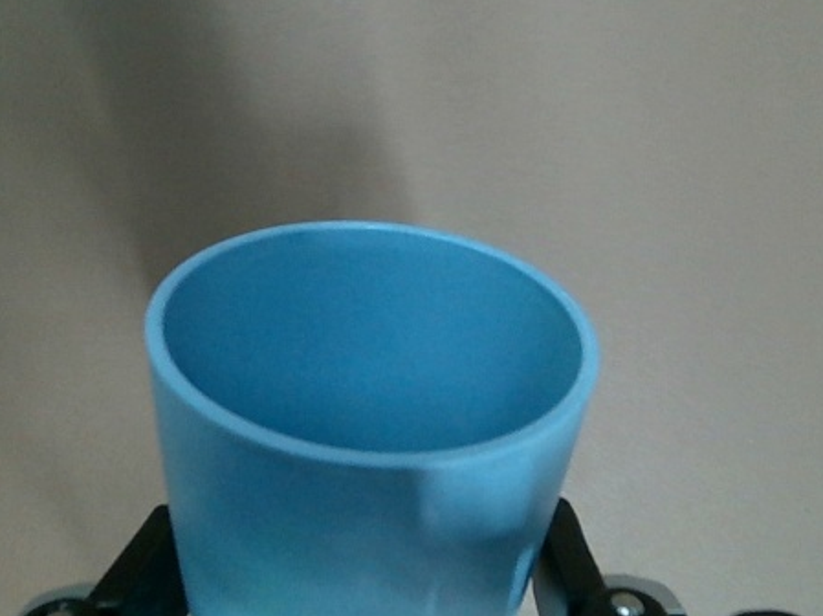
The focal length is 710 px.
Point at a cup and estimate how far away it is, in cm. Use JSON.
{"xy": [371, 387], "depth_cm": 17.9}
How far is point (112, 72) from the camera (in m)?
0.23
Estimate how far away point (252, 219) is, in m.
0.24
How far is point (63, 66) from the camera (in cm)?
22.5
